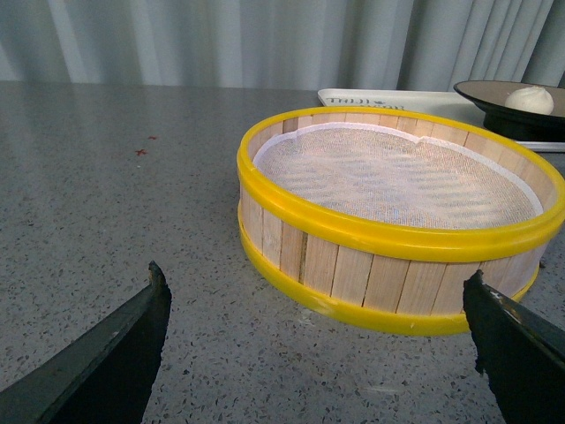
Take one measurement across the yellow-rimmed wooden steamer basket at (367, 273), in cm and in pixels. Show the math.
Actual size ≈ 17.5 cm
Opposite edges: (240, 199), (547, 243)
Apparent size = √((547 − 240)² + (243 − 199)²) = 310 px
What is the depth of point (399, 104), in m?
0.64
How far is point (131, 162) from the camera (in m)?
0.38
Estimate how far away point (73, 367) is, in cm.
6.5
